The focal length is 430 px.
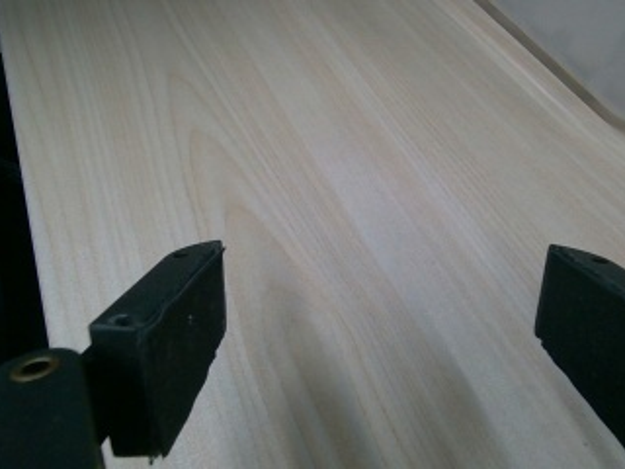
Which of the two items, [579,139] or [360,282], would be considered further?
[579,139]

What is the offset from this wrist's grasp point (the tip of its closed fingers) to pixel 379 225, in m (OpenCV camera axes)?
(0.008, -0.010, 0.040)

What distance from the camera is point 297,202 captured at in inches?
6.28

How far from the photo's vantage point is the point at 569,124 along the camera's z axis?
0.562 feet

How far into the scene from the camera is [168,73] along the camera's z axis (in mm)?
202

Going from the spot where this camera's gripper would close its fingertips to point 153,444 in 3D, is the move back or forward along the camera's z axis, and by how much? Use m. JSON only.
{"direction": "back", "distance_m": 0.043}

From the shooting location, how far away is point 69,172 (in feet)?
0.57

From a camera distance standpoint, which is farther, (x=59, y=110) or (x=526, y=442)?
(x=59, y=110)

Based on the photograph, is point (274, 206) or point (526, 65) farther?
point (526, 65)

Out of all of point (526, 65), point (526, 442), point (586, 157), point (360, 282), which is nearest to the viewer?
point (526, 442)

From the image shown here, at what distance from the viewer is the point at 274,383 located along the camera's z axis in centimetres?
12.7

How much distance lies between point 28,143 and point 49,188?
29 millimetres

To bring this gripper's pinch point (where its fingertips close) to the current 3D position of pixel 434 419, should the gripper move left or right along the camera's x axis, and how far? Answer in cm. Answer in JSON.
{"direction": "right", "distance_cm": 1.9}

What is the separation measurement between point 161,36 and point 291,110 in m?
0.09

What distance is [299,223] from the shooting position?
0.15m

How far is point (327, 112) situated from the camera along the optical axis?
18.3cm

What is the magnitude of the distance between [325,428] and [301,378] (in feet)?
0.05

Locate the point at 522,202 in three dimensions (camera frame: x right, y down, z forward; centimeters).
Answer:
(7.8, -1.2, 15.3)

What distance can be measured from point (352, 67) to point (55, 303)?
0.15 metres

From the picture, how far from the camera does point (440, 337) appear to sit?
0.13 meters

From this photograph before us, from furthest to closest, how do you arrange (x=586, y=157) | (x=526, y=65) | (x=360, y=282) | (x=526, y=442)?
1. (x=526, y=65)
2. (x=586, y=157)
3. (x=360, y=282)
4. (x=526, y=442)

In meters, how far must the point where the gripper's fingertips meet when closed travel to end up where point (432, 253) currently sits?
0.04

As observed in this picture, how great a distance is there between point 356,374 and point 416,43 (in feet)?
0.52

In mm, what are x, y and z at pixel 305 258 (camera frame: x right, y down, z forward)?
(-2, 8, 147)

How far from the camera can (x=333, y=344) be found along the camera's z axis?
0.13 m

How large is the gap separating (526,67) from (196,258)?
0.588 feet

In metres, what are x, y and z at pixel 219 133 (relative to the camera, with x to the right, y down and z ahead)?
(-0.038, -0.042, 0.180)
